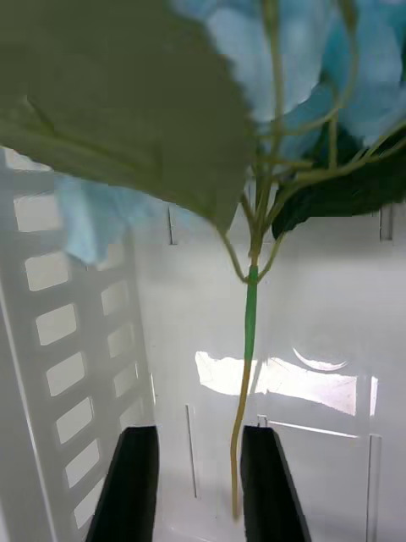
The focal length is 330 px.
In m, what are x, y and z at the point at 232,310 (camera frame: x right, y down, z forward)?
(0.018, 0.022, 0.190)

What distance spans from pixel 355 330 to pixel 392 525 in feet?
0.38

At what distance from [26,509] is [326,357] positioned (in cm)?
15.7

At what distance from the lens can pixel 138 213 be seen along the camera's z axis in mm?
185

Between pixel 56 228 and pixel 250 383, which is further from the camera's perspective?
pixel 250 383

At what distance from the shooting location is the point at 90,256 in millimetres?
163

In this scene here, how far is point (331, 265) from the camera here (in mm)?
165

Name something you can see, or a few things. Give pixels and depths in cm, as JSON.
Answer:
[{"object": "ribbed box wall", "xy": [68, 373], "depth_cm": 16.0}, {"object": "stem", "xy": [248, 339], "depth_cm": 18.6}]

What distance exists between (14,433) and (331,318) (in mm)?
154

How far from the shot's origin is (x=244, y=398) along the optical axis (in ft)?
0.65

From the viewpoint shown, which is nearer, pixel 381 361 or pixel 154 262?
pixel 381 361

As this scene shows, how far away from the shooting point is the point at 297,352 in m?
0.18

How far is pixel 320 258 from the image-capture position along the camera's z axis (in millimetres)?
166

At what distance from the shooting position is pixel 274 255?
17.1cm

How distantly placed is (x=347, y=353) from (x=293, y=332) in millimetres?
29

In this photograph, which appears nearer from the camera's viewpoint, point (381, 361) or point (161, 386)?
point (381, 361)

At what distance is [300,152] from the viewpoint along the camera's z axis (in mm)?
147

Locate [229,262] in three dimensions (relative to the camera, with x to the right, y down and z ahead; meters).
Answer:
(0.016, -0.005, 0.184)
